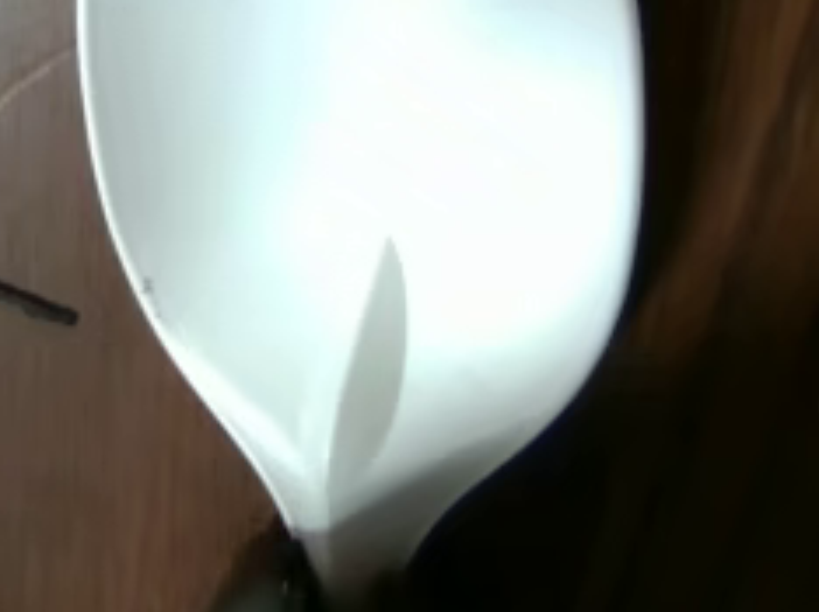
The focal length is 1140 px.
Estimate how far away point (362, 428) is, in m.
0.09
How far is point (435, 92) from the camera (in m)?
0.08
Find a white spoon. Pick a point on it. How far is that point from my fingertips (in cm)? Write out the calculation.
Where the fingertips would meet: pixel (326, 597), depth ≈ 9.5 cm
White spoon: pixel (365, 36), depth ≈ 8.1 cm
Forward = object depth − fingertip depth = 8.1 − 9.5 = -1.4 cm
Right of the fingertips ≈ 0.3 cm
Down from the fingertips ≈ -4.5 cm
Total distance = √(forward² + right² + down²) = √((-1.4)² + 0.3² + (-4.5)²) = 4.7 cm
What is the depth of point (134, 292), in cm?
8.8
